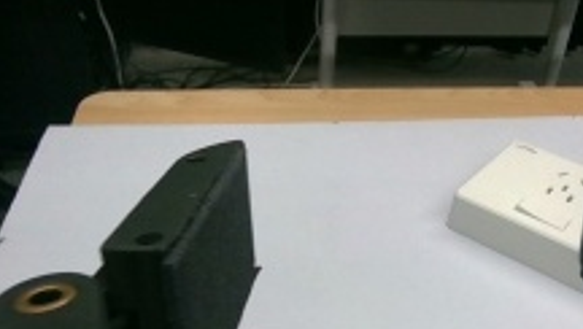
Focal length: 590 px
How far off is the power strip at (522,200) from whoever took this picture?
32.7 centimetres.

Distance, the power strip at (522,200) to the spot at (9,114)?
135.5 centimetres.

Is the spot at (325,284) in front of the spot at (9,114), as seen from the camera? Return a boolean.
True

